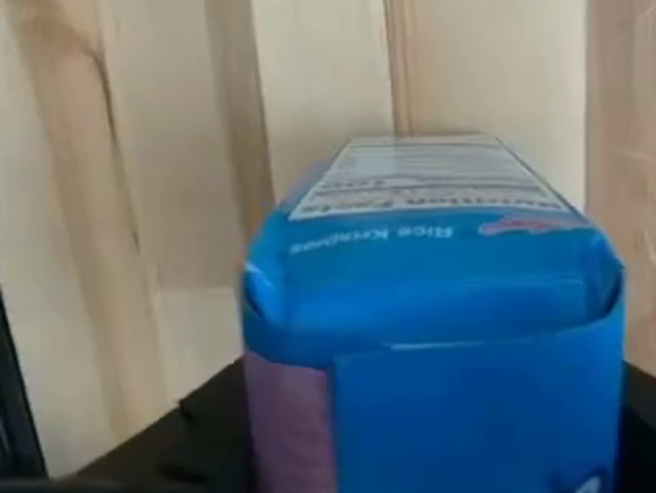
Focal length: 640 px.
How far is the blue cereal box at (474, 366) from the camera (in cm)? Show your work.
Real size ≈ 3.8 cm
Endpoints: (246, 366), (623, 366)
Size in pixels = 623 − 246 = 377 px
Distance = focal length × real size ÷ size in pixels = 640 × 3.8 ÷ 377 = 6.5 cm
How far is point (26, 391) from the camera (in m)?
0.215
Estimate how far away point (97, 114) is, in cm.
18.5
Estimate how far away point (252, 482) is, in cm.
6.7
